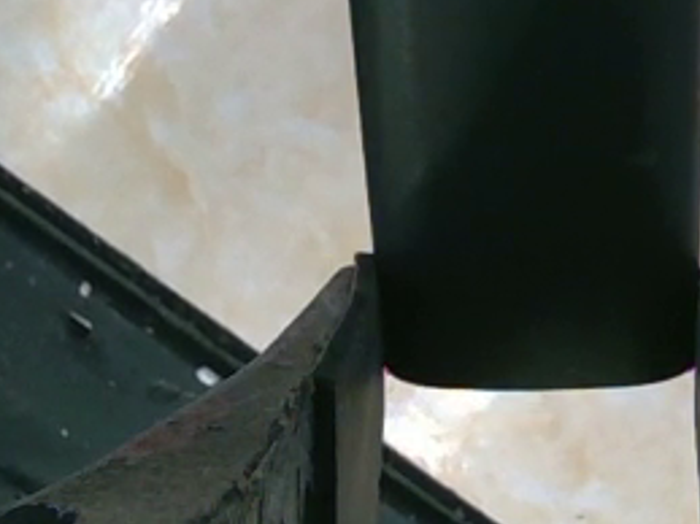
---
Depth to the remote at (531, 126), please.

5.0 in.

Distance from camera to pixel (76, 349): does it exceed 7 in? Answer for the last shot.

Yes.

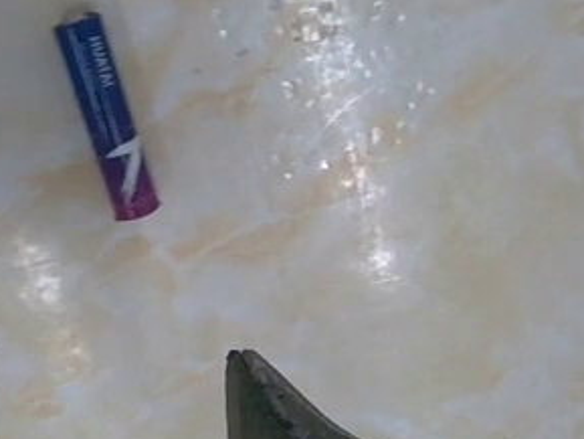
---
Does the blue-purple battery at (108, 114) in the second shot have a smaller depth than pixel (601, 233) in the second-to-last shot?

No.

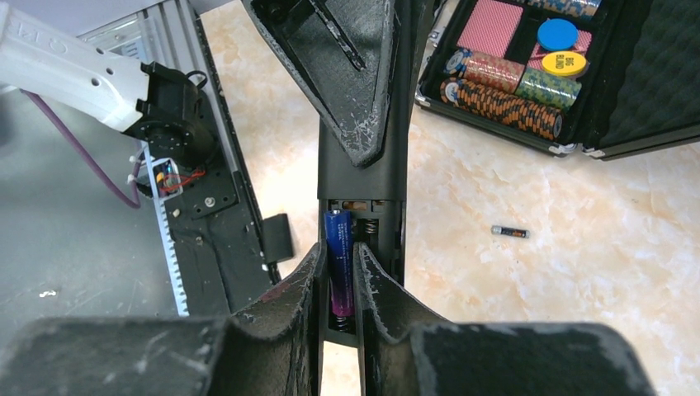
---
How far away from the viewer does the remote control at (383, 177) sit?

5.5 in.

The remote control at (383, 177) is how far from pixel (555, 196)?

15.3 in.

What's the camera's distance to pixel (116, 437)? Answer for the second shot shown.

8.3 in.

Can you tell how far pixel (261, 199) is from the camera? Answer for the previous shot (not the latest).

7.8 in.

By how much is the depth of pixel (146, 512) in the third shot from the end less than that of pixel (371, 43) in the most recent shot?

2.1 in.

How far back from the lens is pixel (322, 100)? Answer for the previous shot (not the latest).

7.6 in.

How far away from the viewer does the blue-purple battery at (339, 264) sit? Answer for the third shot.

5.4 in.

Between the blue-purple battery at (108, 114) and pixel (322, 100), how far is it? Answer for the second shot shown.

1.8 in.

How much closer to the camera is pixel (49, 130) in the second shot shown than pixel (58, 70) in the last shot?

5.3 in.

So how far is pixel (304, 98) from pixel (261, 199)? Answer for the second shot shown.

1.0 in.

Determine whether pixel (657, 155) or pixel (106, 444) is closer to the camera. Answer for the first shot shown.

Pixel (657, 155).

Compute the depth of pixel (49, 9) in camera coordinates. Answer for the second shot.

6.9 in.

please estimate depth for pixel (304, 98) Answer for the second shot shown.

7.6 in.

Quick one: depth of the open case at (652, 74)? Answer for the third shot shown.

15.4 in.

